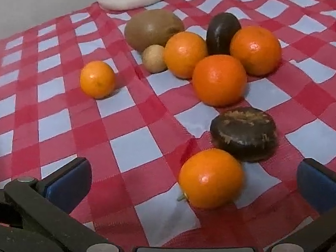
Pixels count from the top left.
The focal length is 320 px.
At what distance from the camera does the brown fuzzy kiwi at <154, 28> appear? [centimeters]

Around 28 cm

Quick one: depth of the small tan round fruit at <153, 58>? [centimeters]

Around 27 cm

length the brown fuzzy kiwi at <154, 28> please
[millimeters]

Around 56 mm

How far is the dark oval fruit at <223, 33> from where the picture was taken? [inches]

Around 10 in

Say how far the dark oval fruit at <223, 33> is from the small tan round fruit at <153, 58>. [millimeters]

Around 63 mm

